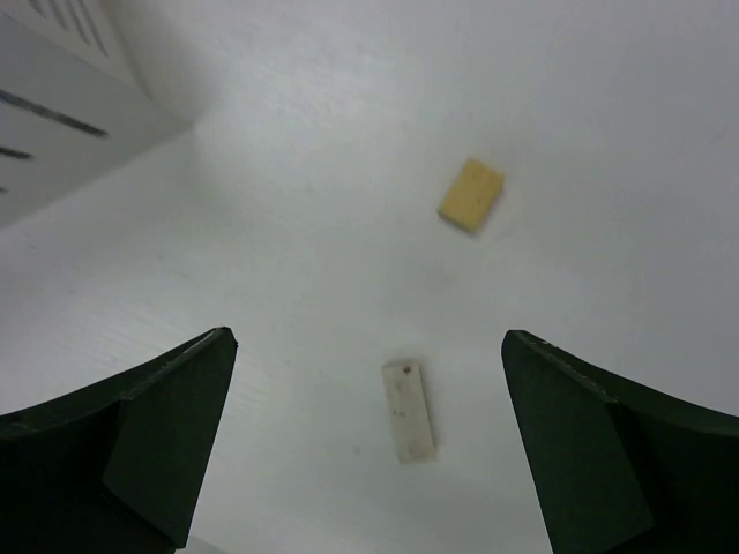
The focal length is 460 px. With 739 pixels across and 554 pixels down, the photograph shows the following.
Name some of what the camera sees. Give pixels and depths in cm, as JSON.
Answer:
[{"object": "white eraser", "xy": [409, 410], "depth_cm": 24.3}, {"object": "beige eraser", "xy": [471, 192], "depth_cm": 23.5}]

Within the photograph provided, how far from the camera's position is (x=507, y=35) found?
241mm

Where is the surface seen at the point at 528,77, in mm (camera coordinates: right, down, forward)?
(87, -105, 241)

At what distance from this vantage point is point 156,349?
0.26 metres

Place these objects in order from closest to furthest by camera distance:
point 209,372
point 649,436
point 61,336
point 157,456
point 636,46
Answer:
point 649,436
point 157,456
point 209,372
point 636,46
point 61,336

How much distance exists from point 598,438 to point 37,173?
266 mm

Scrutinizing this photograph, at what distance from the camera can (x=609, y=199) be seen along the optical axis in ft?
0.79

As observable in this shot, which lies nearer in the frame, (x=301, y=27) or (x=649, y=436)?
(x=649, y=436)

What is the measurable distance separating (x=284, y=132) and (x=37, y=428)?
21.1 cm

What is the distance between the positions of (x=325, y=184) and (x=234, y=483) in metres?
0.18

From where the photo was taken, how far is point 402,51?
0.24m

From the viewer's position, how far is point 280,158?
9.96 inches

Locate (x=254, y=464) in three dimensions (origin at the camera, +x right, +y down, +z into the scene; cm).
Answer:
(-6.4, 11.0, 26.2)

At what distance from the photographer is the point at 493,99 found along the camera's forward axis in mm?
243

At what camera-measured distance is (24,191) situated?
0.24 m

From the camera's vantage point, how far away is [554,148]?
24.1 cm

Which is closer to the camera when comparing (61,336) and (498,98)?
(498,98)

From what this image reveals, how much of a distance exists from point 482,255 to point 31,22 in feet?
0.70
